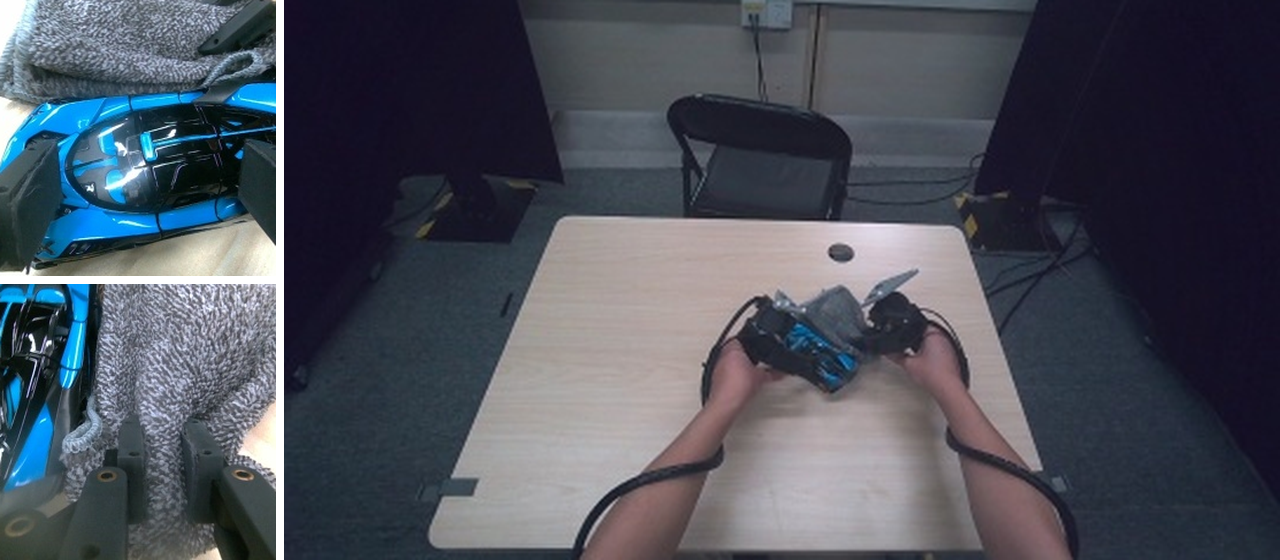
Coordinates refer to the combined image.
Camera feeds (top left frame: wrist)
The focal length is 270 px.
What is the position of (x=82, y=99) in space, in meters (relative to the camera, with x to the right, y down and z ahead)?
(-0.025, -0.017, 0.119)

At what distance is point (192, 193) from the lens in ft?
0.335

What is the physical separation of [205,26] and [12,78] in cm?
10.1

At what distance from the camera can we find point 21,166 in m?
0.070

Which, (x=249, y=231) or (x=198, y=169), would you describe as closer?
(x=198, y=169)

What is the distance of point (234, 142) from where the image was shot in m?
0.109

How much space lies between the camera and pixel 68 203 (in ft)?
0.328

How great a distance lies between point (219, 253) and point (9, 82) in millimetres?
128

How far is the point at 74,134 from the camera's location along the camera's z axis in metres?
0.112

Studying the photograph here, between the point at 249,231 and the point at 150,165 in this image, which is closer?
the point at 150,165

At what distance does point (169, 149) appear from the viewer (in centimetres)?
10.2

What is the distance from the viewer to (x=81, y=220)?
3.81 inches

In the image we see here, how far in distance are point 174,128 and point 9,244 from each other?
7.1cm

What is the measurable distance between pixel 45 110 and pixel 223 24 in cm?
9.9

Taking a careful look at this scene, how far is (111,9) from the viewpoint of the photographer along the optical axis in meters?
0.125

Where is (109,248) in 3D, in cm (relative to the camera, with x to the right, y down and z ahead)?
(-1.0, 4.0, 9.5)

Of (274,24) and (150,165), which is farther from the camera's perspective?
(274,24)
